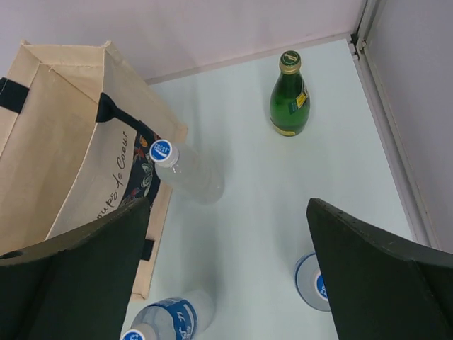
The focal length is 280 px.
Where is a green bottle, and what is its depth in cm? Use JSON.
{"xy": [290, 98], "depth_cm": 40.9}
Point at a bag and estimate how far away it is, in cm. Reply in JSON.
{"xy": [82, 120], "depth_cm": 46.8}
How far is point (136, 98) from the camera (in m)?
0.388
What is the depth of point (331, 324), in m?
0.416
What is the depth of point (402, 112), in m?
0.481
